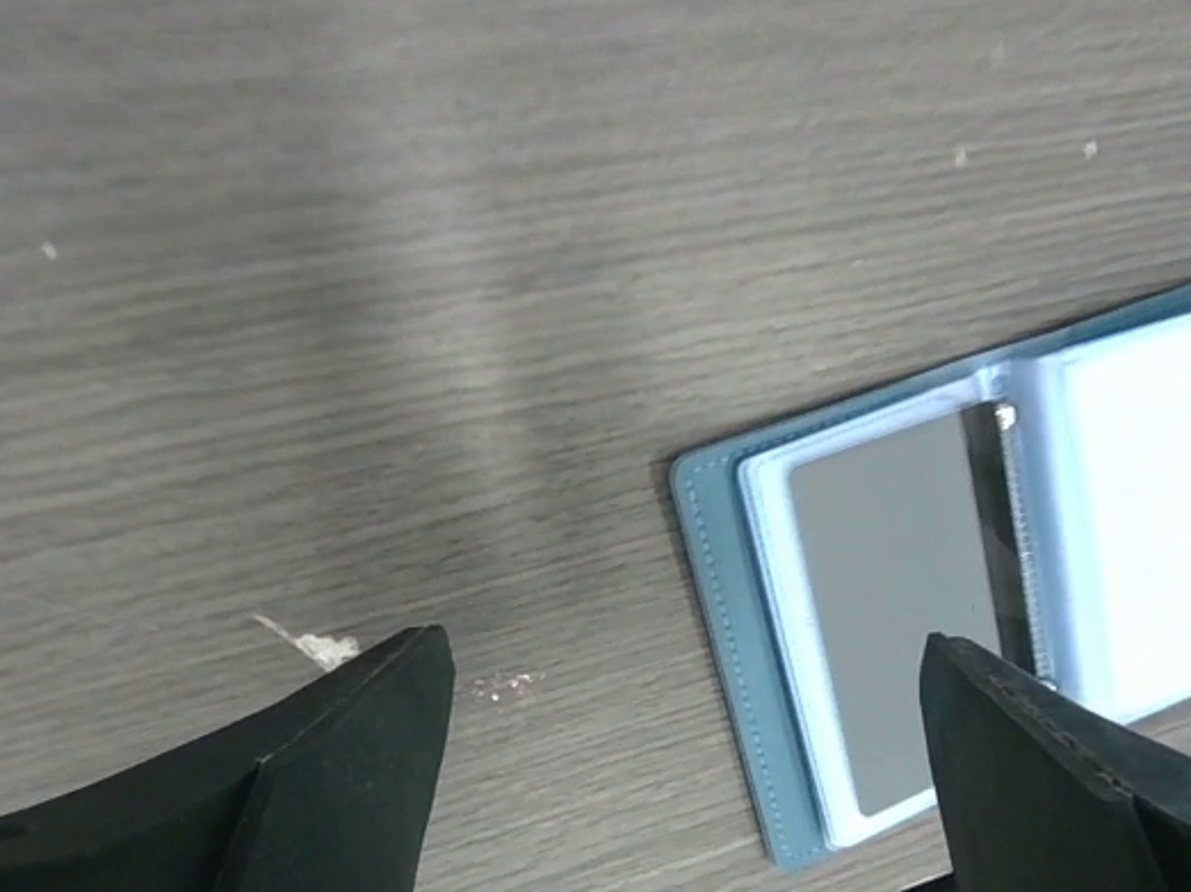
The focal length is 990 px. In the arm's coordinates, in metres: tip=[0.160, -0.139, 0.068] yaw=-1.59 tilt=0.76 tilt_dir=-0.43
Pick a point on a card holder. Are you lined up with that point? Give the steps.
Card holder: pixel (890, 519)
Spot straight below the gripper: (582, 573)
Offset right in the image ≈ 0.066 m
Offset up in the image ≈ 0.009 m
Image right, in the arm's axes = (cos(yaw), sin(yaw)) = (cos(-1.59), sin(-1.59)) = (-0.019, -1.000)
Image up, in the arm's axes = (-sin(yaw), cos(yaw)) = (1.000, -0.019)
Move = offset right × image right + offset up × image up = 0.066 × (-0.019, -1.000) + 0.009 × (1.000, -0.019) = (0.008, -0.066) m
Goal = tip + move = (0.160, -0.139) + (0.008, -0.066) = (0.168, -0.205) m
Length of the move = √(0.008² + (-0.066)²) = 0.066 m
Lined up (within 0.02 m)? 0.066 ≥ 0.02, so no
